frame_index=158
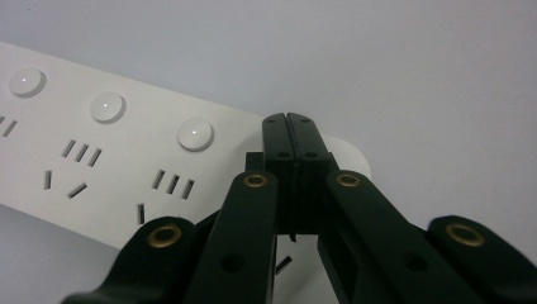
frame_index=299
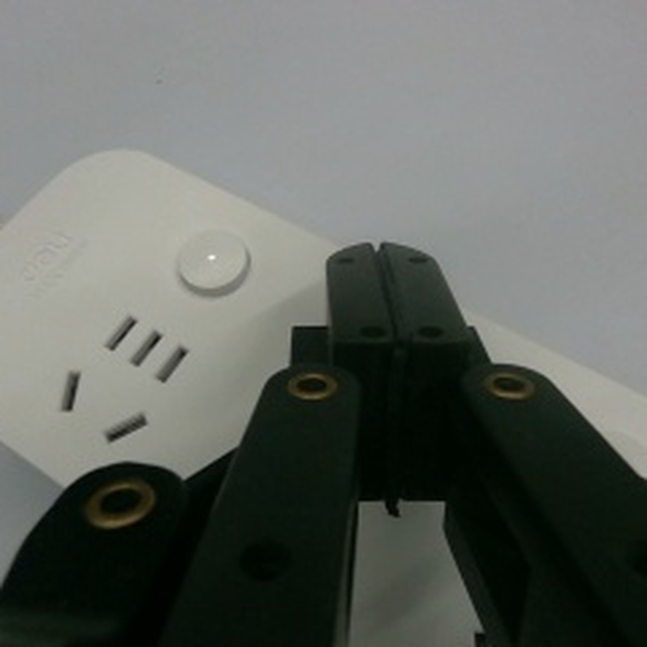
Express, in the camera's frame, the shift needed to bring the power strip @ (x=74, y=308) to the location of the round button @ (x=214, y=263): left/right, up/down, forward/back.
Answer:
right by 2.7 cm / up by 0.9 cm / forward by 0.2 cm
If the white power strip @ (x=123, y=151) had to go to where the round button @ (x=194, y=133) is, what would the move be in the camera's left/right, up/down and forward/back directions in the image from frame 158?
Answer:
right by 2.9 cm / up by 0.7 cm / forward by 0.1 cm
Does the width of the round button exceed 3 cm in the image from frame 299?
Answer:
no
